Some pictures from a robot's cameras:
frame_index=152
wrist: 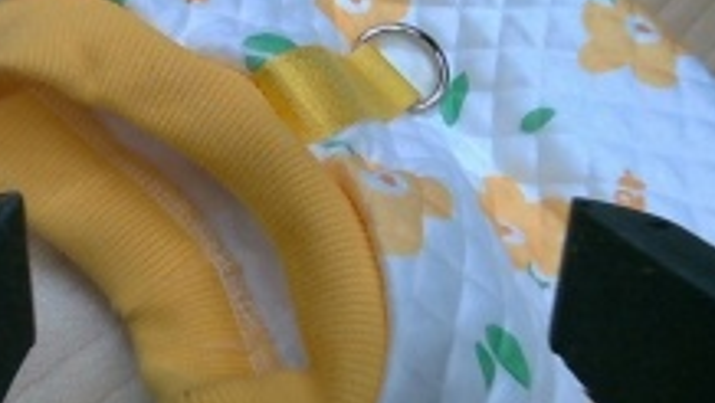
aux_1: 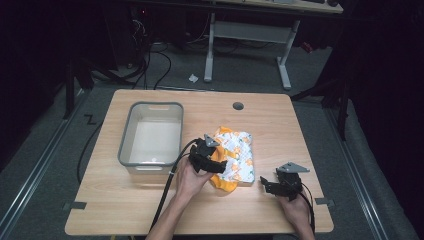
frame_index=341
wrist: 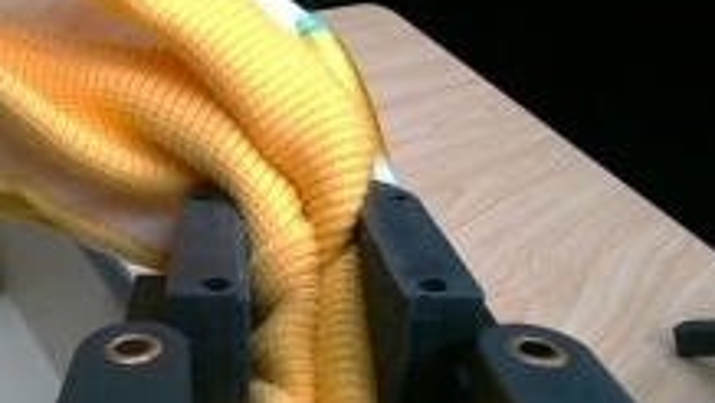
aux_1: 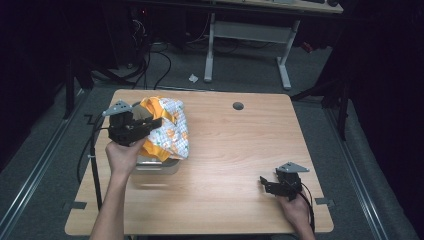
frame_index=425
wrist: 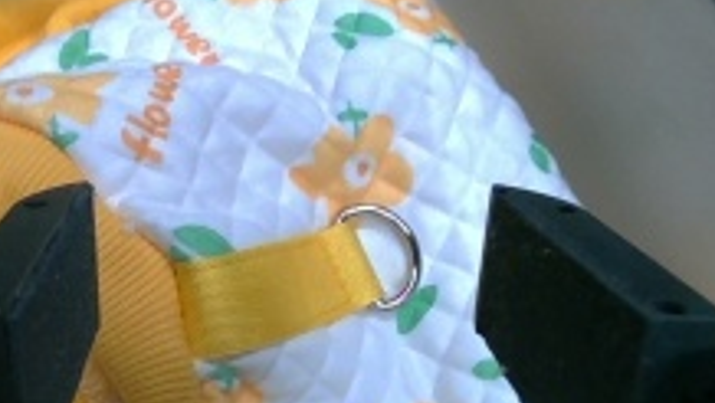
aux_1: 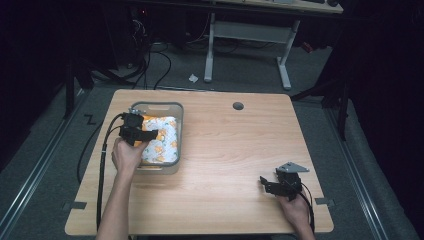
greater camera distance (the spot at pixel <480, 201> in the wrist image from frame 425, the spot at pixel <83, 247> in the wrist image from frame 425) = spot at pixel <480, 201> in the wrist image from frame 425
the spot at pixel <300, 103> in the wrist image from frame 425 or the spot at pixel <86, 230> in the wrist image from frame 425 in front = spot at pixel <86, 230> in the wrist image from frame 425
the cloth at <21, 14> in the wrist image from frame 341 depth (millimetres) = 97
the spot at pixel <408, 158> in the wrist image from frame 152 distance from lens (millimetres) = 146
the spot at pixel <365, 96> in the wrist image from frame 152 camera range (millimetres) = 156
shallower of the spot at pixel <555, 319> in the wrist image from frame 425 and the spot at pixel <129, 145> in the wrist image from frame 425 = spot at pixel <555, 319> in the wrist image from frame 425
